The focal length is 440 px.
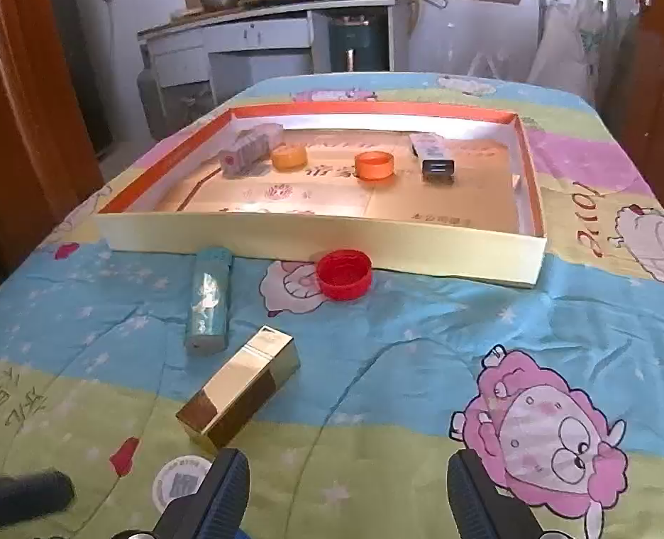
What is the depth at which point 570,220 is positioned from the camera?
28.0 cm

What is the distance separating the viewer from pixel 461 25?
178.1cm

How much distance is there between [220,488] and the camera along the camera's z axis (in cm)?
9.1

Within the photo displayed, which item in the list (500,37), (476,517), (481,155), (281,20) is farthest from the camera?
(500,37)

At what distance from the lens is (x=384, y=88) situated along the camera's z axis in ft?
1.92

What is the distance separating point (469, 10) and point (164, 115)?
1582 millimetres

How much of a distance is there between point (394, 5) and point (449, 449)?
67.56 inches

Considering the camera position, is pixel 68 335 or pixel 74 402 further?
pixel 68 335

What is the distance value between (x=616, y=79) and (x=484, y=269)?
159.3 cm

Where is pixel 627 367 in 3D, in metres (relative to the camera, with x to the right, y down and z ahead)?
(0.145, 0.043, 0.175)

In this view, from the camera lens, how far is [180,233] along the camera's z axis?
0.907 feet

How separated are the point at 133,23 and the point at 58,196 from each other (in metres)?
2.59

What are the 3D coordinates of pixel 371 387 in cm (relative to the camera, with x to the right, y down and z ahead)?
(1.7, 5.1, 18.4)

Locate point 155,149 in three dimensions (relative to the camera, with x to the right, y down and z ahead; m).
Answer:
(-0.207, -0.148, 0.479)

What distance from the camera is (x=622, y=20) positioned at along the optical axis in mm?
1170

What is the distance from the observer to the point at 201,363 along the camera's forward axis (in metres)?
0.21

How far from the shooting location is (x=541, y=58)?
1.33 metres

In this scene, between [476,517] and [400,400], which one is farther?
[400,400]

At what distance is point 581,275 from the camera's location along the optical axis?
0.23 metres

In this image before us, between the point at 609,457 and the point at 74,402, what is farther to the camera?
the point at 74,402

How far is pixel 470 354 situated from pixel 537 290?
63 mm

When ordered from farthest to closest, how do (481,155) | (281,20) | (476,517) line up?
(281,20), (481,155), (476,517)

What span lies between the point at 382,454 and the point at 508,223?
0.18 m
